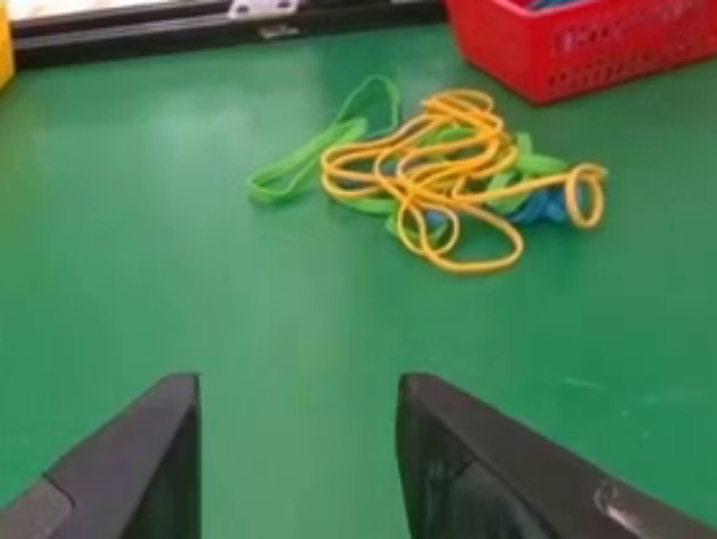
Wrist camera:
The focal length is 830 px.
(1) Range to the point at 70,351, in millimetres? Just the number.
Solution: 330
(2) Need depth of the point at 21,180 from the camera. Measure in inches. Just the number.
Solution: 17.9
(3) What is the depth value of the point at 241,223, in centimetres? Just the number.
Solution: 39.9
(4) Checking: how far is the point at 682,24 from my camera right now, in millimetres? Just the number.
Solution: 466
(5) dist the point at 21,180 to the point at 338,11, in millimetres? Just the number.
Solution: 254
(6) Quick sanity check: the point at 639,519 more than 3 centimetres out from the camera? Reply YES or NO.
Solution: YES
